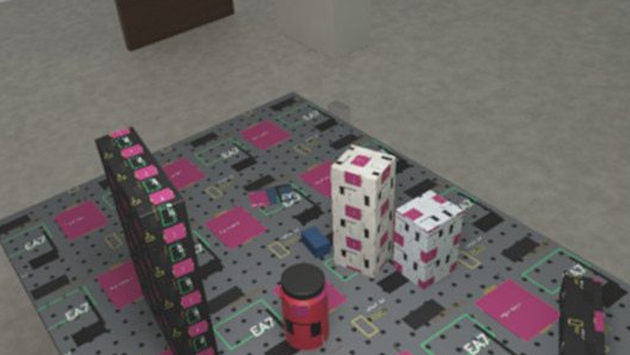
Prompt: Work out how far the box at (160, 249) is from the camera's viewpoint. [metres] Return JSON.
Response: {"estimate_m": 0.72}

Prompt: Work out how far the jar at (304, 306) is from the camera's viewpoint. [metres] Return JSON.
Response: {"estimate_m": 0.84}

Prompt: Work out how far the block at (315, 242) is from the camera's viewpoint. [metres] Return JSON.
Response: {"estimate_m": 1.05}

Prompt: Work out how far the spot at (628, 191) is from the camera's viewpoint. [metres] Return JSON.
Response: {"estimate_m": 2.38}

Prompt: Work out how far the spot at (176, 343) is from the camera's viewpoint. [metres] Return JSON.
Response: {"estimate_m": 0.81}

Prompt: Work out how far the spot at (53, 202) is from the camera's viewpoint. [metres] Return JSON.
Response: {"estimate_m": 1.21}

